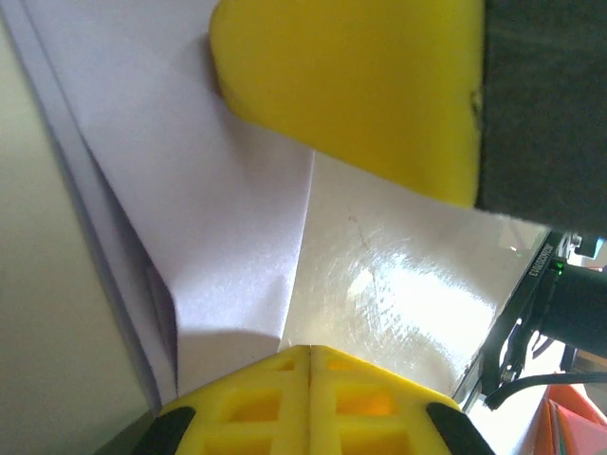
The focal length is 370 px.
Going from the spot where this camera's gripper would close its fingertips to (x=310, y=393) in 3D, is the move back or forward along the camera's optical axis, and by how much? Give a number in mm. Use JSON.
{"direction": "back", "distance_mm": 26}

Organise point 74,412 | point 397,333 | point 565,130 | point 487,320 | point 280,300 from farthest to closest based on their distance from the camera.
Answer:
1. point 487,320
2. point 397,333
3. point 280,300
4. point 74,412
5. point 565,130

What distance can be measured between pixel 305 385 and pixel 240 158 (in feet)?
0.145

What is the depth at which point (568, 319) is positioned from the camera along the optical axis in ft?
0.887

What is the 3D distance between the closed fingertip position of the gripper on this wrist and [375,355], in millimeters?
43

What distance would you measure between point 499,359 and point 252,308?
0.227 meters

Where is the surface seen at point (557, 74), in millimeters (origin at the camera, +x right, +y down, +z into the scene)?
(23, -14, 33)

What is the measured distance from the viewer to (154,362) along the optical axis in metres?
0.065

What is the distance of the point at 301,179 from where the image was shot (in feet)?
0.267

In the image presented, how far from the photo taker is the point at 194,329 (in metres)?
0.070

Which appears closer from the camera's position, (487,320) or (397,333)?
(397,333)

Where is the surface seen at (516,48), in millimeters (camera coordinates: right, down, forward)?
(19, -16, 32)

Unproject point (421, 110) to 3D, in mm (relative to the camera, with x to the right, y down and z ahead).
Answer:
(12, -11, 37)

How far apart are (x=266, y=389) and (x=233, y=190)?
3.8cm

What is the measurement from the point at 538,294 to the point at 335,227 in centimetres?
25.6

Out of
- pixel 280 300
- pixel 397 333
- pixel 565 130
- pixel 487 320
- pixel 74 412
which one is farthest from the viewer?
pixel 487 320

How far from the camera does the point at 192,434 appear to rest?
56 mm

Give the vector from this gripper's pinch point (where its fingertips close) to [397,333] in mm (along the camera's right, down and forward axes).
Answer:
(33, 4, 43)

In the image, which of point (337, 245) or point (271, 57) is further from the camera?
point (337, 245)

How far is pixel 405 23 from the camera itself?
0.034 metres

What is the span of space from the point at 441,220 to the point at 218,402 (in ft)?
0.352

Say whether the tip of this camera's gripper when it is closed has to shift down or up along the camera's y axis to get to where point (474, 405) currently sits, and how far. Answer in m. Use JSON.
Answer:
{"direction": "down", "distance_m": 0.090}

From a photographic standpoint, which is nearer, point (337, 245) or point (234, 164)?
point (234, 164)

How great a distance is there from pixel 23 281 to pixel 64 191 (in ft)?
0.042

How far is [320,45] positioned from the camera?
0.042 meters

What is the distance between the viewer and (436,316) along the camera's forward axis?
162 mm

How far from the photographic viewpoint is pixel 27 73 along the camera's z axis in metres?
0.044
